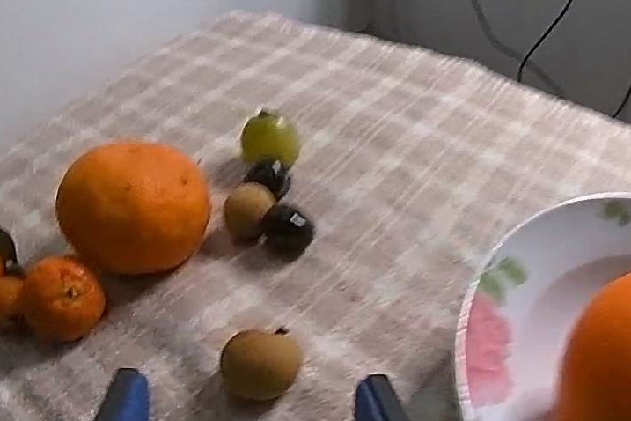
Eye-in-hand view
[request] If a printer prints this photo starting from its top edge, which of the orange at [132, 203] or the green grape at [268, 135] gets printed first?
A) the green grape B) the orange
[reply] A
[request] In an unmirrored copy of the camera image, which side of the green grape at [268, 135] would the orange at [132, 203] appear on: right or left?
A) right B) left
[reply] B
[request] To make space for a caption beside the green grape at [268, 135], away from the orange at [132, 203], should the image be padded on the right or left edge?
A) left B) right
[reply] B
[request] Pulling the flowered white plate at [561, 266] to centre it in the picture: is the leading edge its left or right side?
A) right B) left
[reply] B
